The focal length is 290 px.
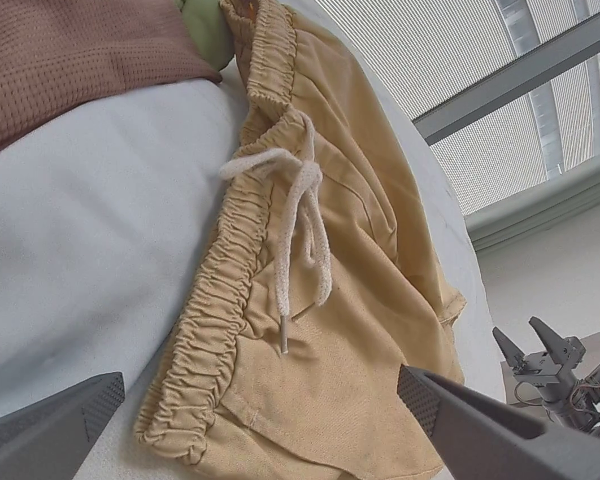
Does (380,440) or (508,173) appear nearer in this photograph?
(380,440)

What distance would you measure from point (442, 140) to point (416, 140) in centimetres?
47.8

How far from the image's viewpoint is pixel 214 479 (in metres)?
0.103

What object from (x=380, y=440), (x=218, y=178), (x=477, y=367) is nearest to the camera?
(x=218, y=178)

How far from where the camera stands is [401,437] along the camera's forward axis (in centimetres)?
23.5

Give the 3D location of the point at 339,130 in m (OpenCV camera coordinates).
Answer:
(0.027, -0.071, 0.184)

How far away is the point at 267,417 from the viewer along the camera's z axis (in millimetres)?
128

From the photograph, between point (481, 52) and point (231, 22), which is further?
point (481, 52)

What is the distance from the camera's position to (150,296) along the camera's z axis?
4.01 inches

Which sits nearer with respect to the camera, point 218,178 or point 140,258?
point 140,258

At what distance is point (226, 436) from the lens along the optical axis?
4.31 inches

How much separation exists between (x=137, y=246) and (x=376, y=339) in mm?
199

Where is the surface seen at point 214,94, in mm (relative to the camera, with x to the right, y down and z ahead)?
(-48, -85, 154)

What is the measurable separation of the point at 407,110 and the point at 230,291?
152.0 centimetres

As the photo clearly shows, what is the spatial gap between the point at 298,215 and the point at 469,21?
1.413 meters

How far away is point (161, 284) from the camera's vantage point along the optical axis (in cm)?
10.7

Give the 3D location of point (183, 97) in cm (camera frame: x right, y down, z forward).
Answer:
(-5.6, -7.1, 12.9)

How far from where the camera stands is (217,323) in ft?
0.395

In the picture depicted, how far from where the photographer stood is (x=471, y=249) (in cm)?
117.3

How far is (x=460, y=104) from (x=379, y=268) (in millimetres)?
1449

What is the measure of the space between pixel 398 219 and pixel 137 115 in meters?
0.220

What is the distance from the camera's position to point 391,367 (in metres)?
0.255

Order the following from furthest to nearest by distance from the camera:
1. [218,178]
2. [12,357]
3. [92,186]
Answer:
[218,178], [92,186], [12,357]
